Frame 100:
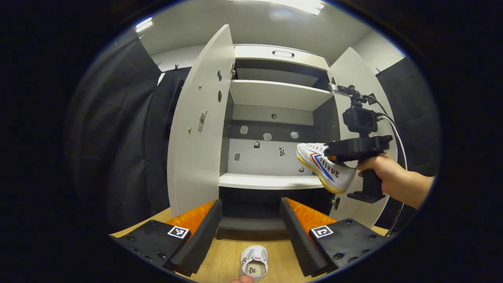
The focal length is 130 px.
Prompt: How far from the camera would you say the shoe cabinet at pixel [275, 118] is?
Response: 74.9 cm

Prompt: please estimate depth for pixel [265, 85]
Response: 52.8 cm

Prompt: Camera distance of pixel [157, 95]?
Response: 79.5 cm

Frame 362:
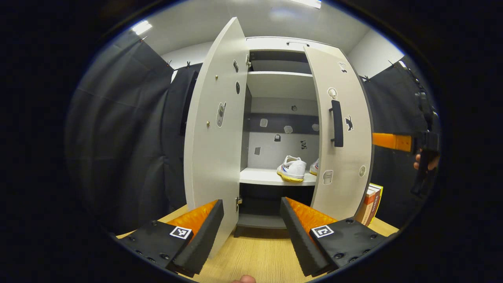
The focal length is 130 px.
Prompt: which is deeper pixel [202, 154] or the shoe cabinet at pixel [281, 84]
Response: the shoe cabinet at pixel [281, 84]

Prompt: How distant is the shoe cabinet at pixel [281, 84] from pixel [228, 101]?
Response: 39.6 cm

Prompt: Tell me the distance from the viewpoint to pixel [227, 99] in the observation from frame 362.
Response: 27.1 cm

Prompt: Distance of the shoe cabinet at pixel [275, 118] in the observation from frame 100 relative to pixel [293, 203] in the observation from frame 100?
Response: 68.1 cm

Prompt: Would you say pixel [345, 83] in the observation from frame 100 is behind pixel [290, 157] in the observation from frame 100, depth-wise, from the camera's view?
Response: no

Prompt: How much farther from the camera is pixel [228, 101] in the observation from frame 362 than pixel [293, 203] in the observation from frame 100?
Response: 15.0 cm

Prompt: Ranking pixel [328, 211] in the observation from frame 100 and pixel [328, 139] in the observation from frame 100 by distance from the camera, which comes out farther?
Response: pixel [328, 139] in the observation from frame 100

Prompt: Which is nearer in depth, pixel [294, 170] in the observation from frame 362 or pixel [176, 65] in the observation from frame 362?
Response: pixel [294, 170] in the observation from frame 362

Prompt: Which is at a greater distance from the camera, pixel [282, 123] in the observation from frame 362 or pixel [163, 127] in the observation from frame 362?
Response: pixel [163, 127] in the observation from frame 362

